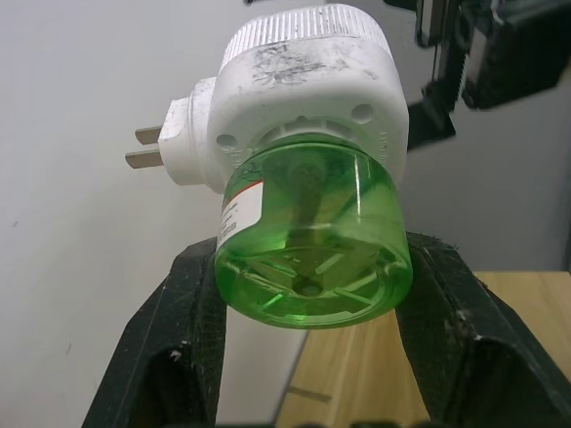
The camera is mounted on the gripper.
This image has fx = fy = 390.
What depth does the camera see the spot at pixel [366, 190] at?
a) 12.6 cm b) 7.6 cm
b)
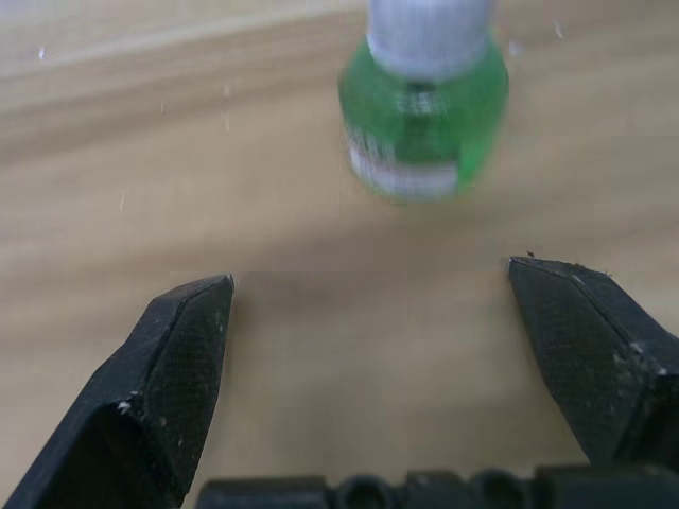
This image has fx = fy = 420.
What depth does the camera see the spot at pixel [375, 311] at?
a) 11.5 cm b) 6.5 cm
a)
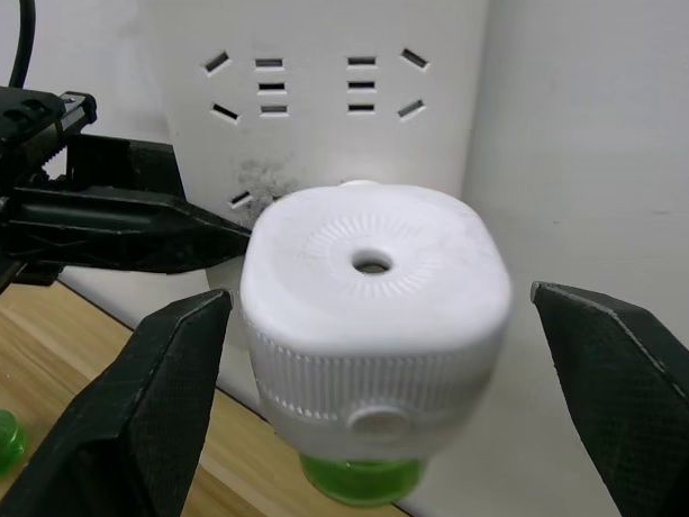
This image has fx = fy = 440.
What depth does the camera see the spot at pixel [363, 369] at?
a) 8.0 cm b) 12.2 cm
a)
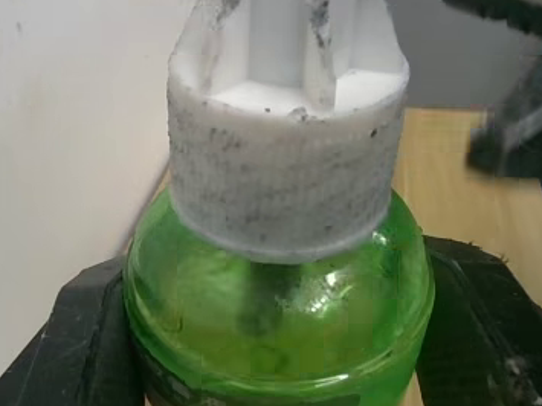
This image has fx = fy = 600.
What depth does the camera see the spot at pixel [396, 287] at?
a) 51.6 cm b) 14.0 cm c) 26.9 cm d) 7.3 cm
d)
